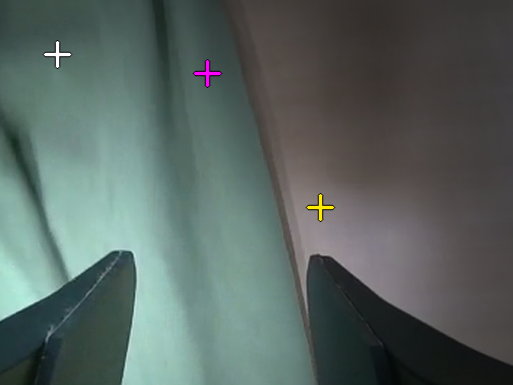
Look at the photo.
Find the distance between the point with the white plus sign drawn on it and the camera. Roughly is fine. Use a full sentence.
The point with the white plus sign drawn on it lies at roughly 18 centimeters from the camera.
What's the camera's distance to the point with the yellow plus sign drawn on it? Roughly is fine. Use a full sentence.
The distance between the lens and the point with the yellow plus sign drawn on it is 18 centimeters.
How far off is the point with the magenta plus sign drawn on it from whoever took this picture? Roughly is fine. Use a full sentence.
The scene depth at the point with the magenta plus sign drawn on it is 17 centimeters.
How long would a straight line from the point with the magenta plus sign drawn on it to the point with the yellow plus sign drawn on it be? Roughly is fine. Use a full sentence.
The 3D distance between the point with the magenta plus sign drawn on it and the point with the yellow plus sign drawn on it comes to 5 centimeters.
